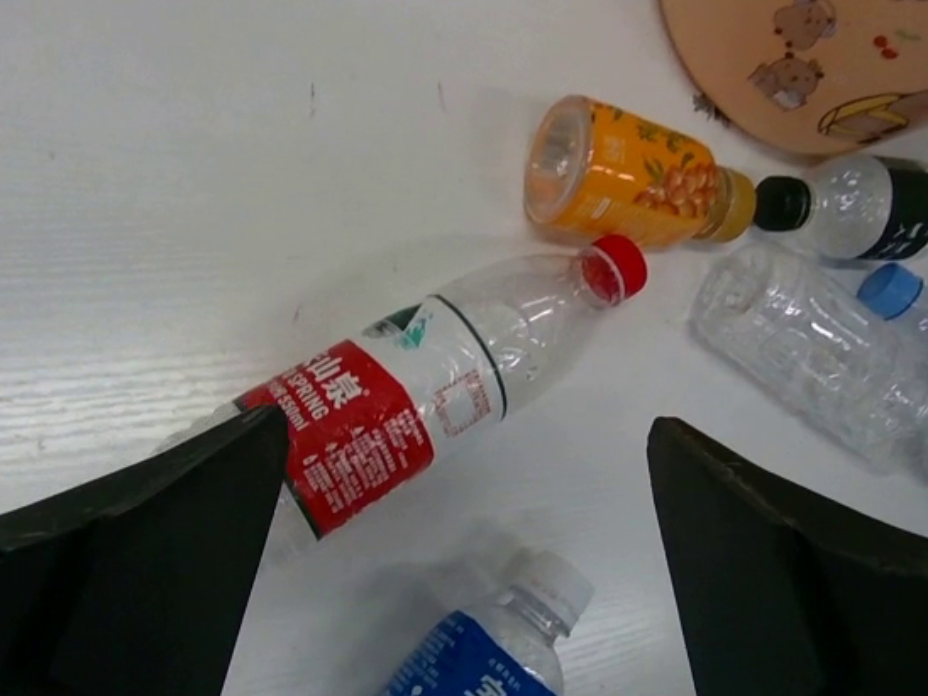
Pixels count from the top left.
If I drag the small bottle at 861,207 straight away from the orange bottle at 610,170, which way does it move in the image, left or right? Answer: right
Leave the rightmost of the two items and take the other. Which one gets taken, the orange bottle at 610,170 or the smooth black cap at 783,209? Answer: the orange bottle
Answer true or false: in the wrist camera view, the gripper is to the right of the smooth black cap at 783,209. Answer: false
